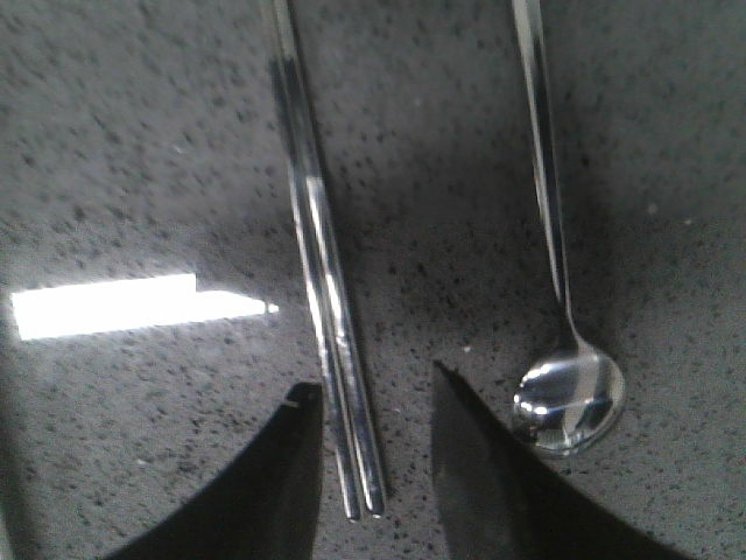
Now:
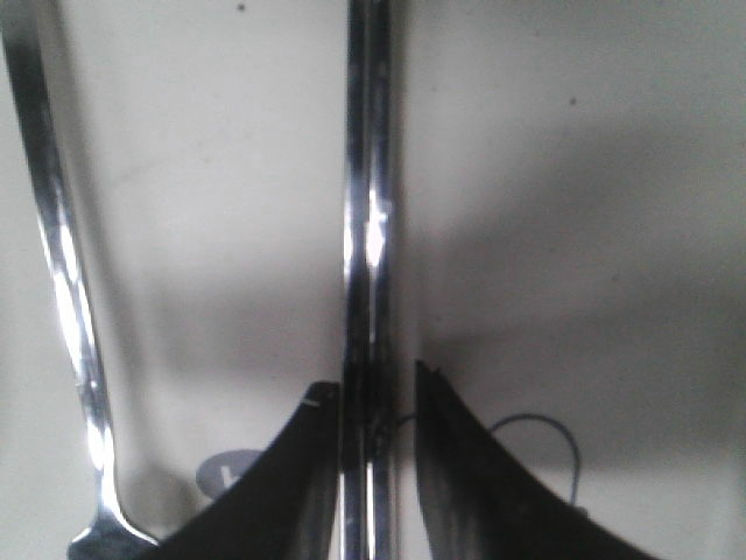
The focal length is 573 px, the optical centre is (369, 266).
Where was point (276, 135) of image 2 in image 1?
out of view
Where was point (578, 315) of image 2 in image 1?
out of view
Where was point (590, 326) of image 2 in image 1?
out of view
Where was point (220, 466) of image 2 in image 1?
out of view
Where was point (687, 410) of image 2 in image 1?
out of view
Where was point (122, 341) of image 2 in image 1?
out of view
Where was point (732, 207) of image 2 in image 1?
out of view
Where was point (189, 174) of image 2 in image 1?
out of view
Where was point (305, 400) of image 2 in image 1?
on the gripper
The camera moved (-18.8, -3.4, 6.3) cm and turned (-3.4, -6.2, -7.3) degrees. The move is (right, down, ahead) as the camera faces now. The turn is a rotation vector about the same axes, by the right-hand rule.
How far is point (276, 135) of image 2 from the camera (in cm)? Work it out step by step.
Same point in image 1: out of view, so can't triangulate
Depth ≈ 11.4 cm
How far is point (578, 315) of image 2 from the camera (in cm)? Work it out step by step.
Same point in image 1: out of view, so can't triangulate
Depth ≈ 12.0 cm
